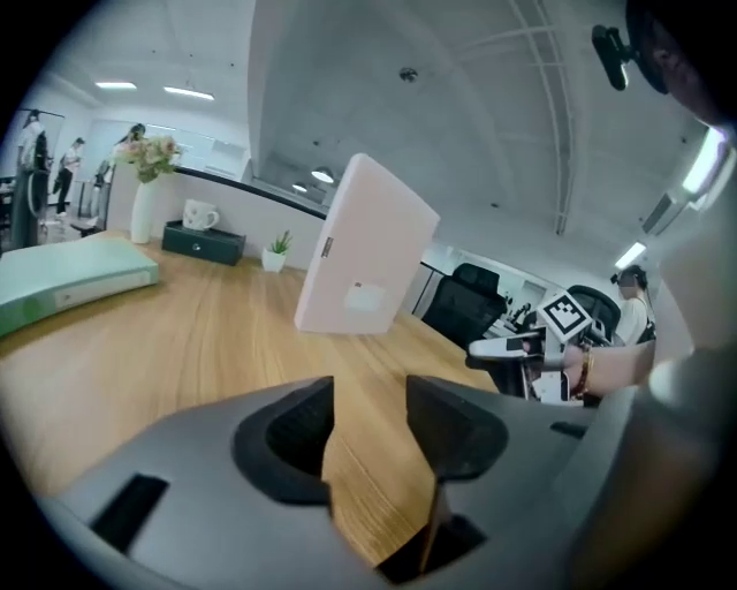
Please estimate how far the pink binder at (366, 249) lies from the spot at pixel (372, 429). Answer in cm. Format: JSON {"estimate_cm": 27}
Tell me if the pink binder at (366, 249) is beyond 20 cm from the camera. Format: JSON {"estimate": true}
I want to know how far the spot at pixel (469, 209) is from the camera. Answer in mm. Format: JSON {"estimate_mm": 4365}
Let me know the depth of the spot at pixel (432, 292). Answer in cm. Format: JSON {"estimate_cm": 141}
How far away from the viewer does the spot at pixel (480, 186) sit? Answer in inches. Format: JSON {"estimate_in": 128}
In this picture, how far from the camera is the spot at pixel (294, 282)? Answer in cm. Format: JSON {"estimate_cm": 53}
